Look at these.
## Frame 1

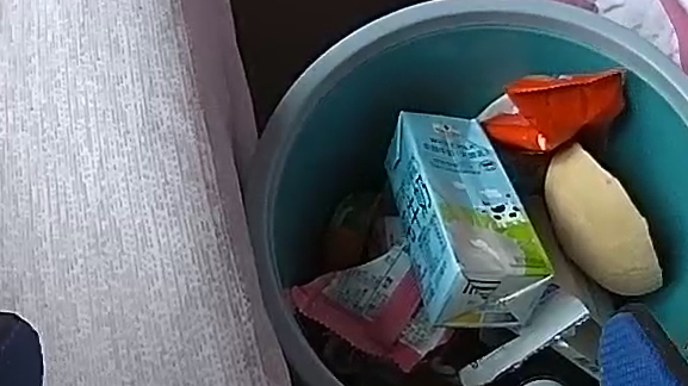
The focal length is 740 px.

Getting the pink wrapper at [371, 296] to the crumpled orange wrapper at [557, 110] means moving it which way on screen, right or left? right
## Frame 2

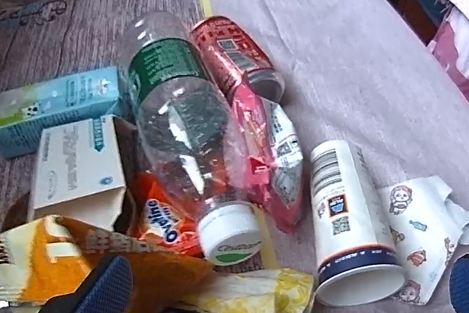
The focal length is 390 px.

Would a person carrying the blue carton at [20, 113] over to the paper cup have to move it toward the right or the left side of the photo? right
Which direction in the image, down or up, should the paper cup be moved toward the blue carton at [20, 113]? up
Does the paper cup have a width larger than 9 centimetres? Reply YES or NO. NO
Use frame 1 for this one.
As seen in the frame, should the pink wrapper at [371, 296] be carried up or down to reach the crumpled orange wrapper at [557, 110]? up
